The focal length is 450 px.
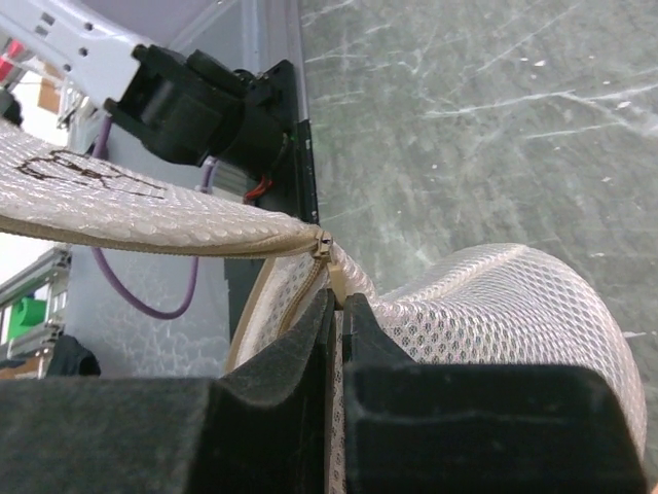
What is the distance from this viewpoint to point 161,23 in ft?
2.103

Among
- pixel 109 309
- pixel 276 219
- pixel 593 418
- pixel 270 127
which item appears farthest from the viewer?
pixel 109 309

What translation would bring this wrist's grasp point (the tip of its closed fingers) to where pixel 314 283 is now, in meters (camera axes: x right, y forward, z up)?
(-0.010, 0.004, 0.006)

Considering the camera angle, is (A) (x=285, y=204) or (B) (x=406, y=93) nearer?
(B) (x=406, y=93)

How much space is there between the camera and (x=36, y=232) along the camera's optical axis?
0.101 m

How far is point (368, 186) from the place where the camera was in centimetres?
37.7

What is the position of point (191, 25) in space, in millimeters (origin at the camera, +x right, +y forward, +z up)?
(-195, 647, 316)

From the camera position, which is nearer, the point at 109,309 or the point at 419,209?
the point at 419,209

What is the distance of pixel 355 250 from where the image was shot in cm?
37.1

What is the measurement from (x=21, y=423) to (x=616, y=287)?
28.0 cm

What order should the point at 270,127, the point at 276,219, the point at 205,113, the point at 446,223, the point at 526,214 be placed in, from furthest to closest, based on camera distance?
the point at 270,127
the point at 205,113
the point at 446,223
the point at 526,214
the point at 276,219

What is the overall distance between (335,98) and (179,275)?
0.265 meters

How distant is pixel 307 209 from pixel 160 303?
237 mm

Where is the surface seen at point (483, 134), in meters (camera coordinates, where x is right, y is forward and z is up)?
(0.113, 0.318, 0.082)

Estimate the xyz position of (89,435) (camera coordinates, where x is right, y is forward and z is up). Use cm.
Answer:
(-1.7, 3.3, -1.3)

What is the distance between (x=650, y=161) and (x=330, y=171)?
0.249 metres

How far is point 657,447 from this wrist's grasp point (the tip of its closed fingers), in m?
0.195

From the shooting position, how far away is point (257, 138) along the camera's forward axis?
0.409 metres

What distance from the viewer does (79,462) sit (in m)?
0.031

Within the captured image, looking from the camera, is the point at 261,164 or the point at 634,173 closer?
the point at 634,173

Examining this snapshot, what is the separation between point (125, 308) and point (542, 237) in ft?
1.663

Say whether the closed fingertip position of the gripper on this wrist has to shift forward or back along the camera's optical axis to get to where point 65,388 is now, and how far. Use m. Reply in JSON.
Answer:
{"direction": "back", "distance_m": 0.114}

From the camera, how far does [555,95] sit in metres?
0.290

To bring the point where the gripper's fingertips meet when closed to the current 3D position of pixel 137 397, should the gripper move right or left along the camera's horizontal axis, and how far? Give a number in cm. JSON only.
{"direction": "left", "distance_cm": 2.0}

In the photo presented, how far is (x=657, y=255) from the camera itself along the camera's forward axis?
233 millimetres

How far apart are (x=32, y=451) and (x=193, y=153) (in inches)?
14.02

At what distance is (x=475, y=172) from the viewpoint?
315mm
